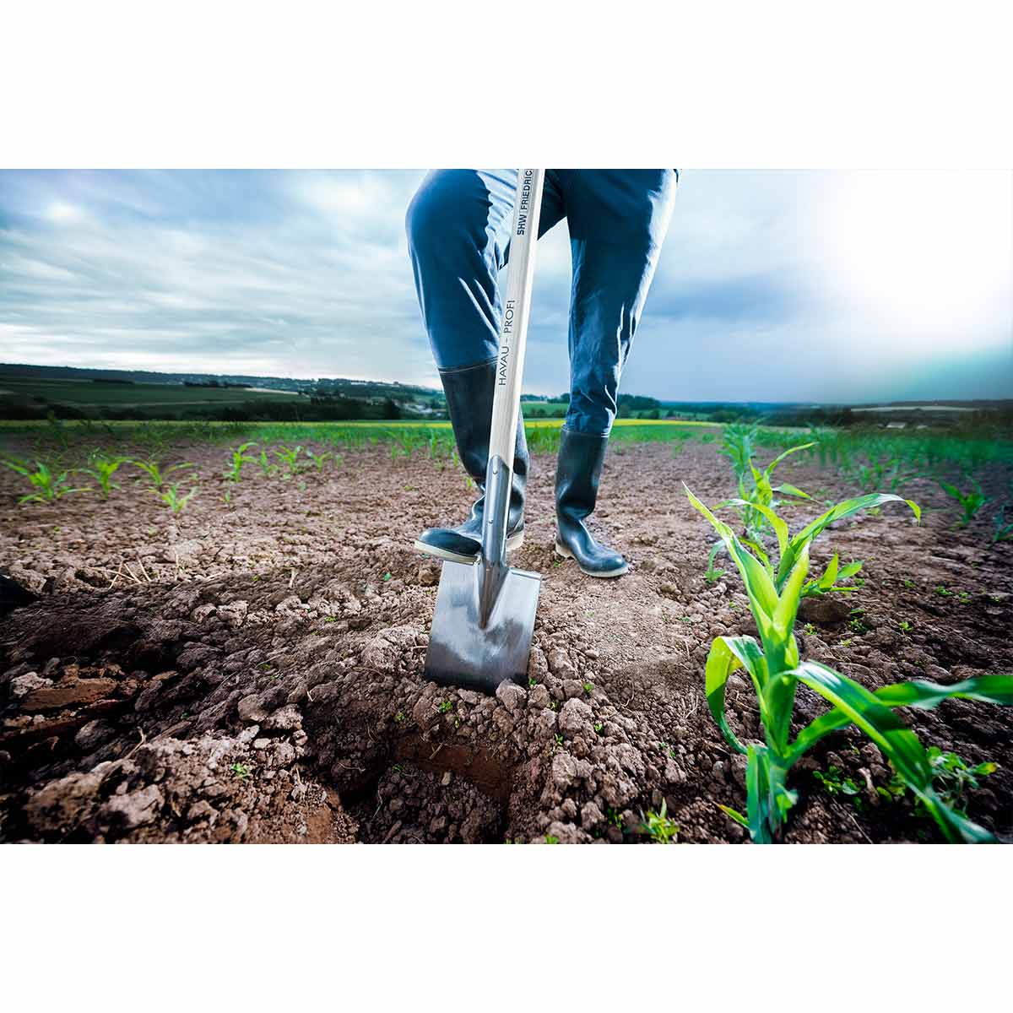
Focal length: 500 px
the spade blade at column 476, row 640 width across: 6.7 inches
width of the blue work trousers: 19.2 inches
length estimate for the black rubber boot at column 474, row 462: 16.3 inches
